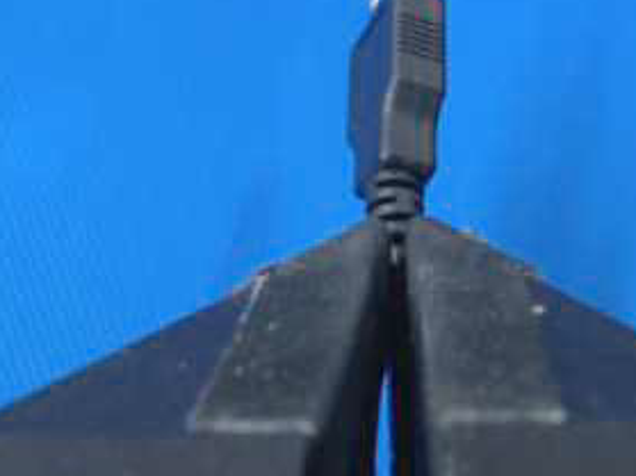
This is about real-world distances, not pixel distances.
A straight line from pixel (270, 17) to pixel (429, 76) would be 9.0 cm long.
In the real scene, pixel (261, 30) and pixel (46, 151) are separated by 3.9 cm, point to point.
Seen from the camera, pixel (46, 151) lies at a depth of 22.4 cm.
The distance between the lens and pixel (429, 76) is 15.2 cm.
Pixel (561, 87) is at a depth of 23.2 cm.
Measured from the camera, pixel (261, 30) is 23.6 cm away.
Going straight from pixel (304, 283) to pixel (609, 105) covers 11.3 cm.
